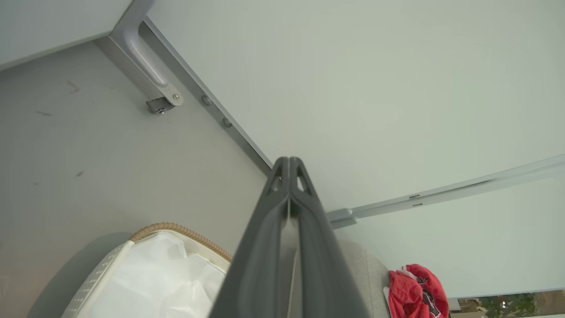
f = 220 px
Distance to the spot at pixel (401,166) exceeds distance to the clothing located at (417,292) by how much? Around 21.9 cm, I think.
please estimate depth for the spot at pixel (115,17) Its depth is about 40.6 cm.
Camera-to-spot at pixel (280,26) range? The camera is 50.8 cm from the spot at pixel (280,26).
If I'm looking through this camera, how far away is the spot at pixel (400,35)? Looks like 47.6 cm.
